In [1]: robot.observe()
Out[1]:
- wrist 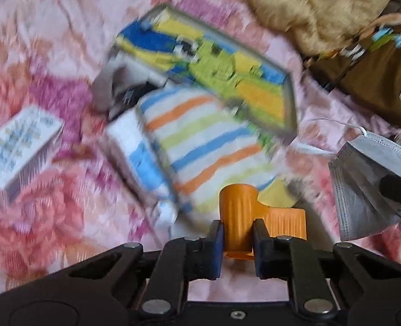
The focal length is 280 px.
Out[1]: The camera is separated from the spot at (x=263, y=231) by 12.6 centimetres.
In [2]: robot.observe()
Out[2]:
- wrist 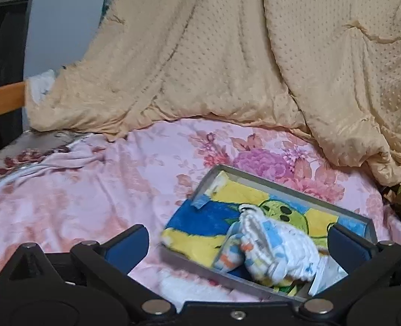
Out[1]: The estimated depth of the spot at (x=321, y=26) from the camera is 65.3 centimetres.
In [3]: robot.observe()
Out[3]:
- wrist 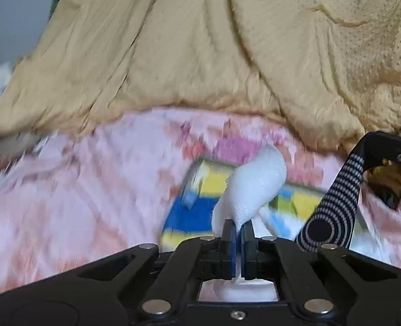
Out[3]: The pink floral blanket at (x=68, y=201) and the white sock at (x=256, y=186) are 30.7 centimetres apart.
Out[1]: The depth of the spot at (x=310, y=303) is 5.9 centimetres.
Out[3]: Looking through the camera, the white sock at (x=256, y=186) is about 15.3 centimetres away.
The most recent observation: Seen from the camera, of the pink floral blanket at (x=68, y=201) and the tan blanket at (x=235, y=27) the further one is the tan blanket.
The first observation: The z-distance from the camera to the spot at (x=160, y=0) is 56.8 centimetres.
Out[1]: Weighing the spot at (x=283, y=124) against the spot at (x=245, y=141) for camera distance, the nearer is the spot at (x=245, y=141).
